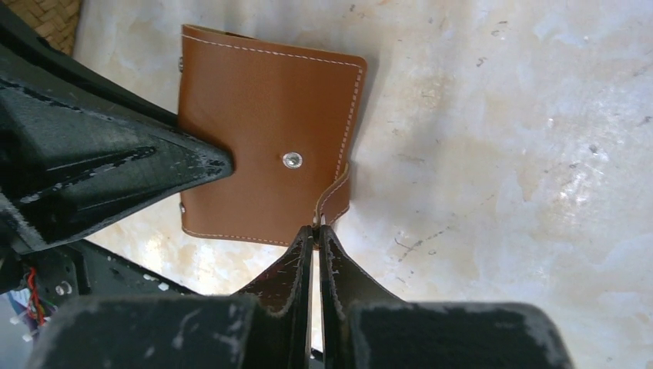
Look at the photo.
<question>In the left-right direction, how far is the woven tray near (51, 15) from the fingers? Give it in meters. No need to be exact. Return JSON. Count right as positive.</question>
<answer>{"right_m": -0.16}</answer>
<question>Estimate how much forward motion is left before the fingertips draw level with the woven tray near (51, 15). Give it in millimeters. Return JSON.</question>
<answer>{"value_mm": 130}</answer>
